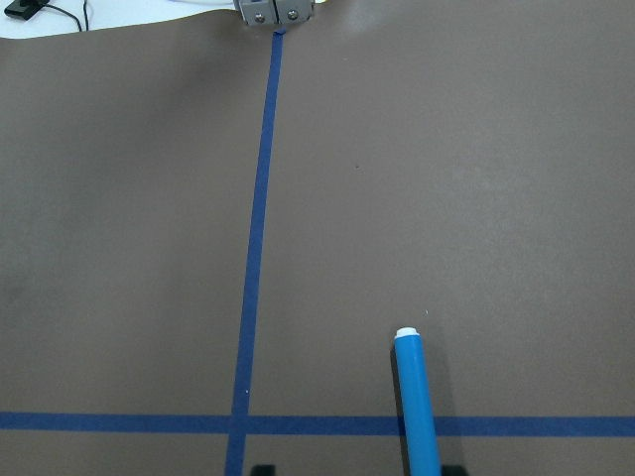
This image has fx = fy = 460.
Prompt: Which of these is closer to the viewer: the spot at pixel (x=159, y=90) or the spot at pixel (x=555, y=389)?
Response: I'd say the spot at pixel (x=555, y=389).

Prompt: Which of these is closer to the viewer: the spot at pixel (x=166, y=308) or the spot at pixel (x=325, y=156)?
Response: I'd say the spot at pixel (x=166, y=308).

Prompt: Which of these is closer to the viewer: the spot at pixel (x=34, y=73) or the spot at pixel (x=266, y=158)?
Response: I'd say the spot at pixel (x=266, y=158).

